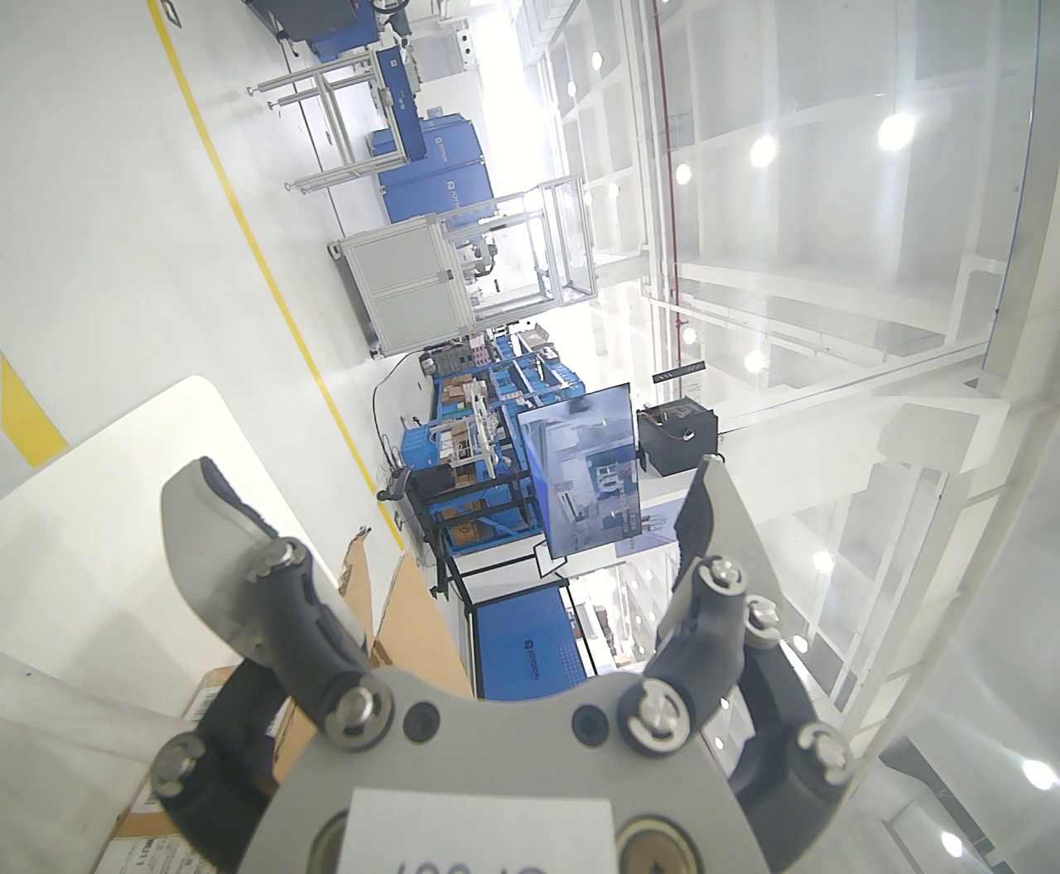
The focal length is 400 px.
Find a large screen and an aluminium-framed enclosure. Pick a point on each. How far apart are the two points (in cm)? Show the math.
Large screen: at (584, 472), depth ≈ 295.3 cm
Aluminium-framed enclosure: at (406, 282), depth ≈ 304.1 cm
Gap across the image ≈ 198.9 cm
Depth gap = 304.1 - 295.3 = 8.8 cm
Distance = √(gap across the image² + depth gap²) = √(198.9² + 8.8²) = 199.1 cm
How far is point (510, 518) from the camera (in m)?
3.318
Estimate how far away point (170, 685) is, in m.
0.302
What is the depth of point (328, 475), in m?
1.976
